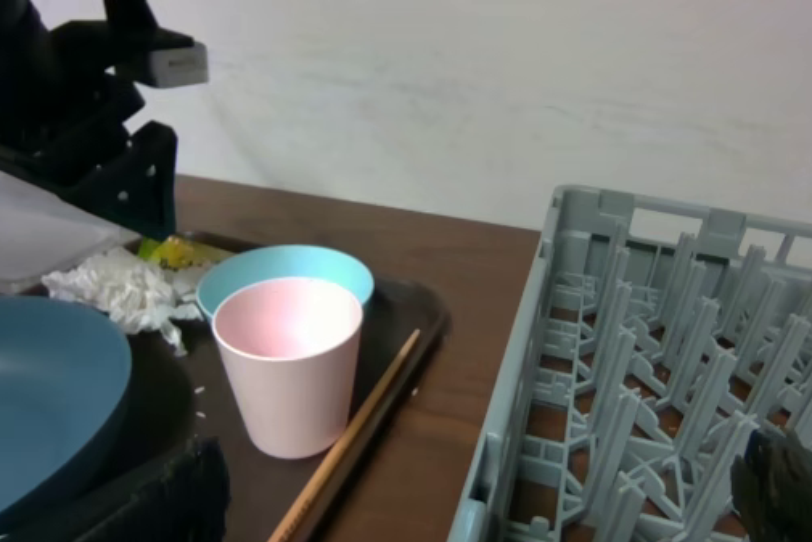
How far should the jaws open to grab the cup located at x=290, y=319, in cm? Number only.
6.2
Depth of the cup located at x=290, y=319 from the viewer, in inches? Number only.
12.0
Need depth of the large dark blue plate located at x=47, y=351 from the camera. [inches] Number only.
12.7
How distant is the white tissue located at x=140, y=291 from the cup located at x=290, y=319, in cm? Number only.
14.7
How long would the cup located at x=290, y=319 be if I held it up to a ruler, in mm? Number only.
99
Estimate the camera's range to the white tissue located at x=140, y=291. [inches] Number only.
14.6
